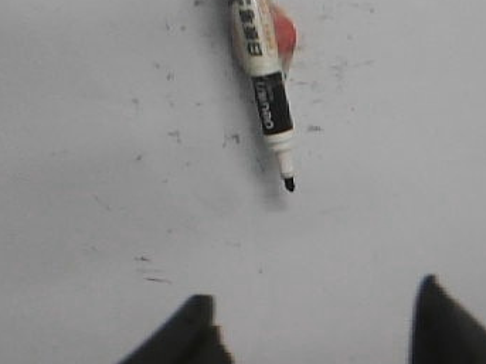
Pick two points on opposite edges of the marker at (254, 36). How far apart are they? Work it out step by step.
Real size ≈ 1.8 cm
Opposite edges: (234, 41), (274, 33)
Apparent size = √((274 − 234)² + (41 − 33)²) = 41 px
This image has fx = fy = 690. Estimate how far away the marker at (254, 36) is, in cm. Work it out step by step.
Distance from the camera = focal length × real size / apparent size = 690 × 1.8 / 41 = 30.3 cm
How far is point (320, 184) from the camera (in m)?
0.35
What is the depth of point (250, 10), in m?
0.30
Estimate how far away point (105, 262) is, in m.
0.35
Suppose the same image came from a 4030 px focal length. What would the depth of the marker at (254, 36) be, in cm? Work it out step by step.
Distance from the camera = focal length × real size / apparent size = 4030 × 1.8 / 41 = 176.9 cm
